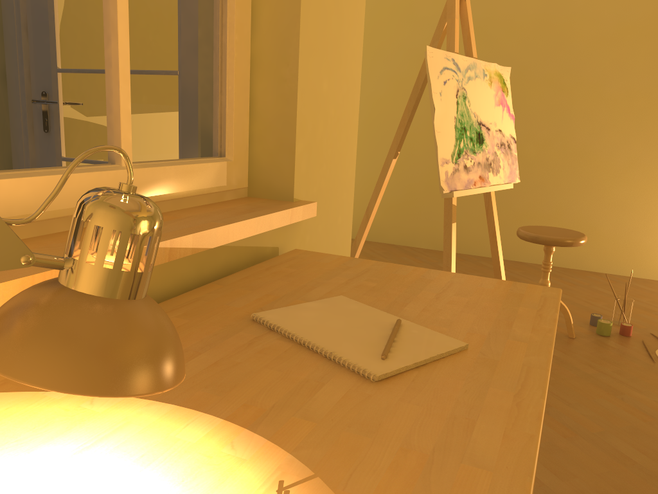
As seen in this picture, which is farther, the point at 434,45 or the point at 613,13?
the point at 613,13

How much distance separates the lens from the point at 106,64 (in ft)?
3.60

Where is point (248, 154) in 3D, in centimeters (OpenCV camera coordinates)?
(-22, -25, 156)

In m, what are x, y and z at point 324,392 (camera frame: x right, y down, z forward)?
(-0.01, 0.19, 0.74)

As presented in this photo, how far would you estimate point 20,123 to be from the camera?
95 centimetres

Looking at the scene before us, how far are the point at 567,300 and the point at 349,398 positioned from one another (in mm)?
3351

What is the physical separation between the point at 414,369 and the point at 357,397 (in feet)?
0.42

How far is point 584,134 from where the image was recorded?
4354mm

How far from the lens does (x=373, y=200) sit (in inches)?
144

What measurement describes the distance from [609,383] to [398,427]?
2.21 m

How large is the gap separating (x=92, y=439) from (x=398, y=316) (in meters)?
0.58

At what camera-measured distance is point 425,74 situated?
3306mm

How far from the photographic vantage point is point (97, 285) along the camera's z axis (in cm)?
37

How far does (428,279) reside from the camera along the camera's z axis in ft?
4.27

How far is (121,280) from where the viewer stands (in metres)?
0.38

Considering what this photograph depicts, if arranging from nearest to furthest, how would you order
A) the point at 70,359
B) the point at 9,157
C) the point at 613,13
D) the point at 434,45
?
the point at 70,359 → the point at 9,157 → the point at 434,45 → the point at 613,13

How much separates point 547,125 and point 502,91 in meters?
1.17

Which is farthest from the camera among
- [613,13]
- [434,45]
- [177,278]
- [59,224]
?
[613,13]

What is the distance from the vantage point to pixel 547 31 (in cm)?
433

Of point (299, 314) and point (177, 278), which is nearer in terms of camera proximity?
point (299, 314)

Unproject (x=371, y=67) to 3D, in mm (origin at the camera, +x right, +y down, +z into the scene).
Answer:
(364, -1553, 4928)

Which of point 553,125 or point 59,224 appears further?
point 553,125

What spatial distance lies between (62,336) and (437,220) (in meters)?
4.73
